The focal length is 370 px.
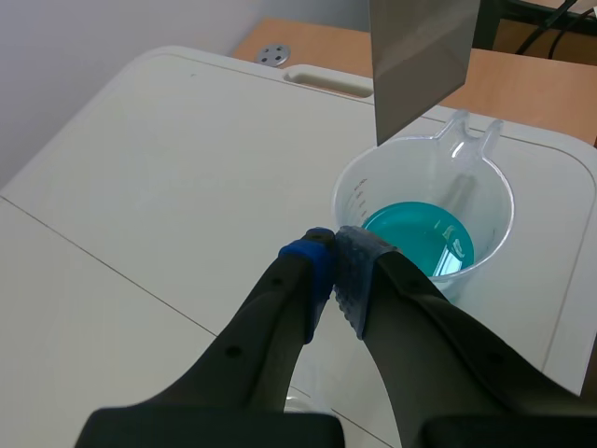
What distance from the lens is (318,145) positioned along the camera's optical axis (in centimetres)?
35.4

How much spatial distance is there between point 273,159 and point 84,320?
0.727 ft

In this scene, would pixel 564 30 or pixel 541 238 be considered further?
pixel 564 30

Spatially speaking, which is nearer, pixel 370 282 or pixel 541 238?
pixel 370 282

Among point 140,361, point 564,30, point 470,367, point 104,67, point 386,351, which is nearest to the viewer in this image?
point 470,367

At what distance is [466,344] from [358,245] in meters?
0.050

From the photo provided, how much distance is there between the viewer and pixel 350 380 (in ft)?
0.806

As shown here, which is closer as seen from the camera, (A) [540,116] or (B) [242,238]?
(B) [242,238]

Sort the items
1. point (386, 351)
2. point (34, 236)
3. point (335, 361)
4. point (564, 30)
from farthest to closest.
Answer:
1. point (564, 30)
2. point (34, 236)
3. point (335, 361)
4. point (386, 351)

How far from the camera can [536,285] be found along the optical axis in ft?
0.818

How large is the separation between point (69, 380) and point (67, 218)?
167 millimetres

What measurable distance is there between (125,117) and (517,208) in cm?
42.8

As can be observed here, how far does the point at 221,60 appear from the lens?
457 mm

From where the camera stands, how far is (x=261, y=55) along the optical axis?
0.755 metres

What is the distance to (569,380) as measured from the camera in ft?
0.721

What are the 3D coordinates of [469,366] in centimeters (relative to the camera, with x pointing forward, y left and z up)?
(6.5, -3.0, -2.4)

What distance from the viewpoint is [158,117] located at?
0.427m

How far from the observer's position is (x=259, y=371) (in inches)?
2.59

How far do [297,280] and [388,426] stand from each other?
18.1 cm

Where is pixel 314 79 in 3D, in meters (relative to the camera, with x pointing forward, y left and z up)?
(0.424, -0.015, 0.175)

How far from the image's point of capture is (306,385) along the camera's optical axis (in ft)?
0.815

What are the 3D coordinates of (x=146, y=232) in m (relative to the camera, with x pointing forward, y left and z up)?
(0.345, 0.146, -0.002)

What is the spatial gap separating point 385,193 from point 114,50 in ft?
1.784
